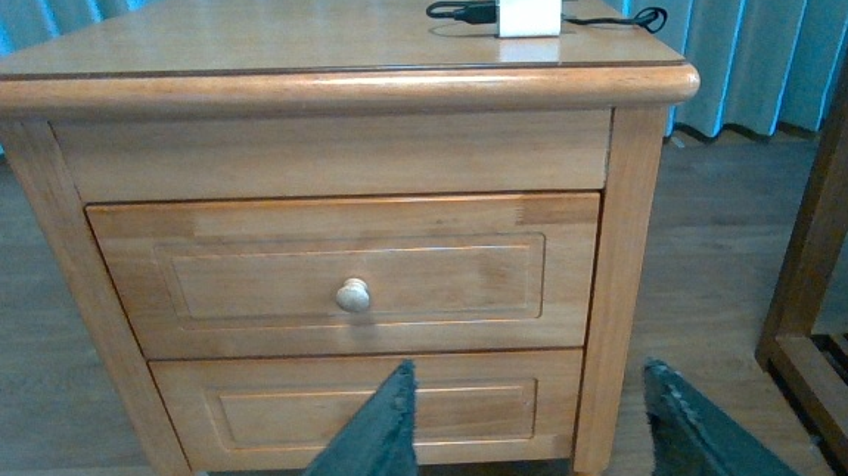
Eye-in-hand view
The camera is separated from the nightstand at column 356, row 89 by 36.9 cm.
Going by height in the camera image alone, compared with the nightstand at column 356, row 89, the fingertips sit lower.
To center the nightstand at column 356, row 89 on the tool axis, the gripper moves 8.3 cm to the left and 3.1 cm down.
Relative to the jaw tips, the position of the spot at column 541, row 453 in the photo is lower.
